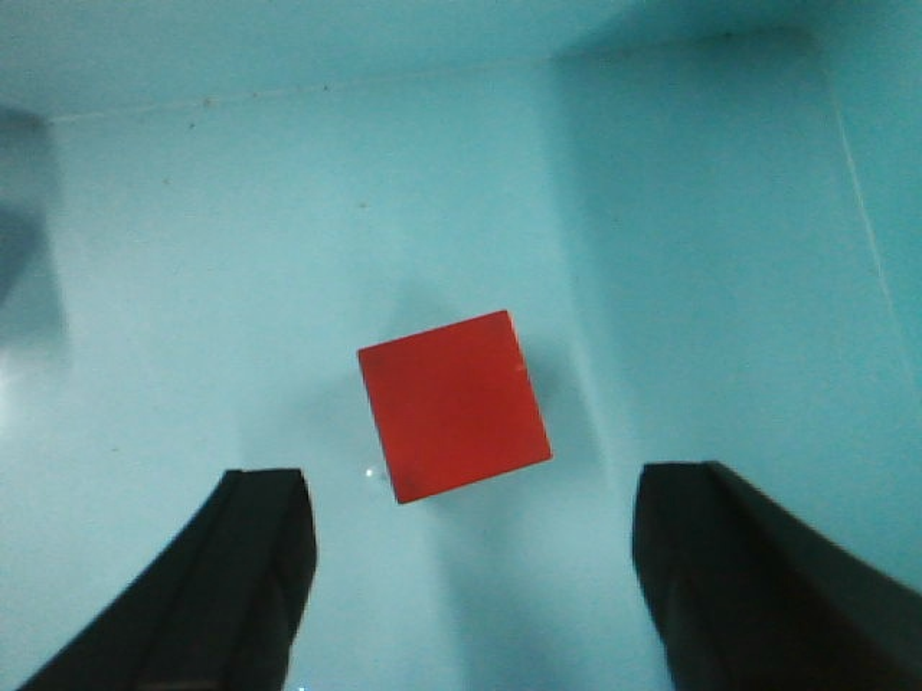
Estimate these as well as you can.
[request] Could a parallel gripper set to 10 millimeters close around the red cube? Return JSON.
[reply] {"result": false}
[request] depth of the red cube
I need it in millimetres. Return JSON.
[reply] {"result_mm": 160}
